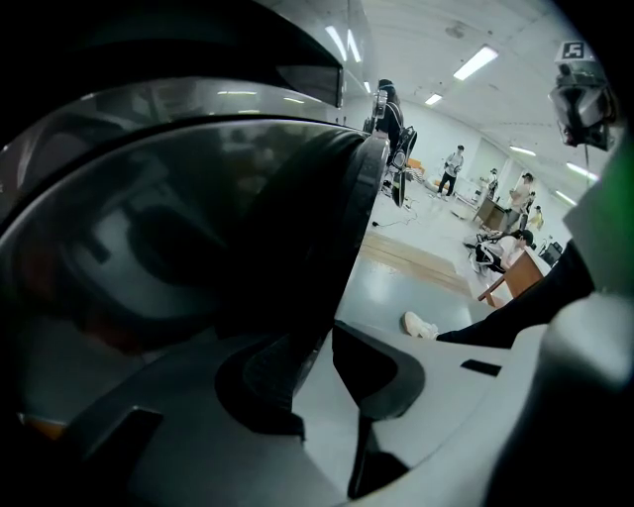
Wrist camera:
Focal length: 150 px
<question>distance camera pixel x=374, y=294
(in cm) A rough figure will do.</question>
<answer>80 centimeters</answer>
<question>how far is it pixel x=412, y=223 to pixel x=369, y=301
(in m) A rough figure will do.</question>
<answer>1.91 meters</answer>
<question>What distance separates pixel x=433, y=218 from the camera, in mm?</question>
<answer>2338 millimeters</answer>
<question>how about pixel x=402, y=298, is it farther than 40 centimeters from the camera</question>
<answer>yes</answer>
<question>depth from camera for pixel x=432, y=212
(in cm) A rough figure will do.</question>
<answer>253 centimeters</answer>
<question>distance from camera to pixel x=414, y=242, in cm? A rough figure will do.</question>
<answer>172 centimeters</answer>
